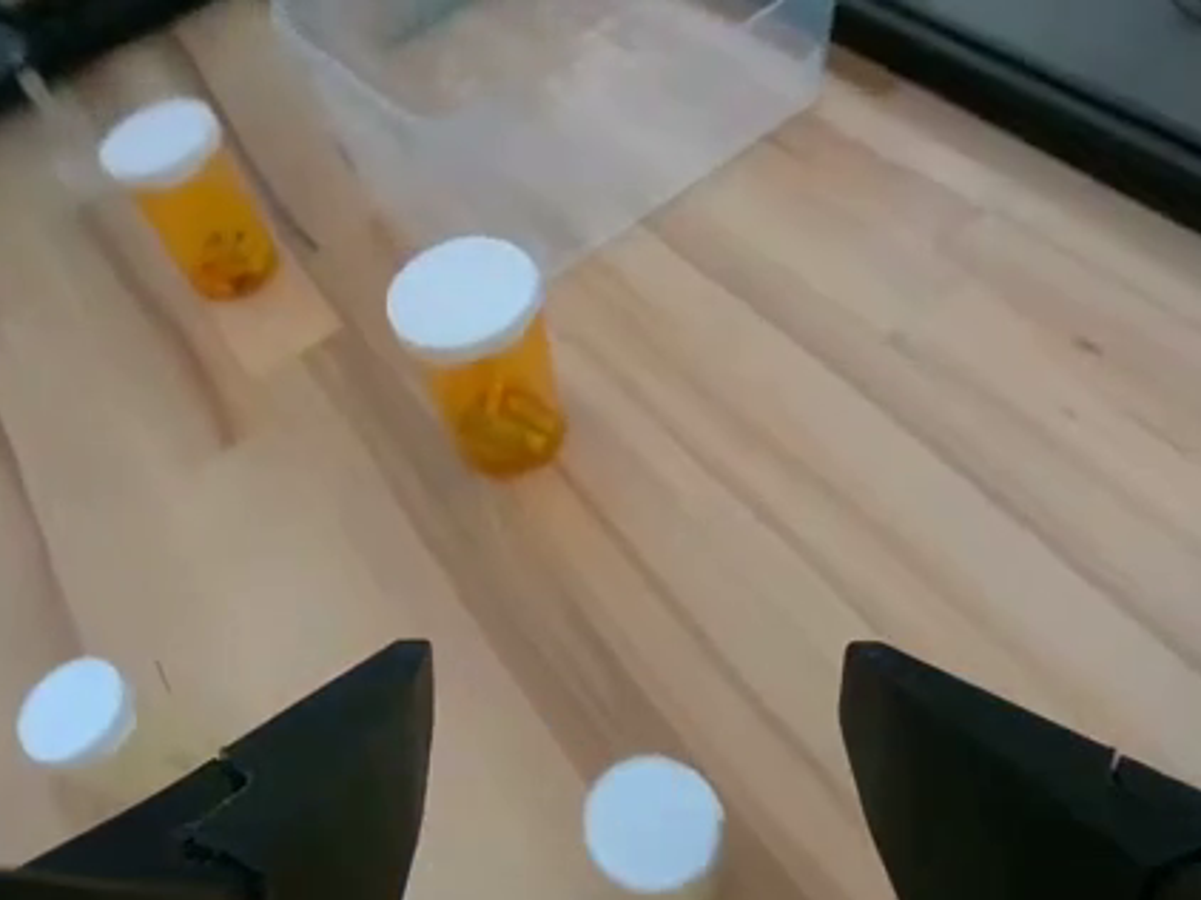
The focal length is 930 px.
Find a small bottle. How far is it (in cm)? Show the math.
Location: (465, 297)
Opposite edges: (439, 245), (546, 459)
Apparent size = √((546 - 439)² + (459 - 245)²) = 239 px
Physical size ≈ 7.5 cm
Depth = focal length × physical size / apparent size = 930 × 7.5 / 239 = 29.2 cm
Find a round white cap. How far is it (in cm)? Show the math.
Location: (78, 716)
Opposite edges: (20, 743), (127, 689)
Apparent size = √((127 - 20)² + (743 - 689)²) = 120 px
Physical size ≈ 2.7 cm
Depth = focal length × physical size / apparent size = 930 × 2.7 / 120 = 20.9 cm
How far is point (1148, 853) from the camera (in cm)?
6.0
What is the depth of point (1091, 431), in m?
0.280
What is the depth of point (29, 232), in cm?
44.0
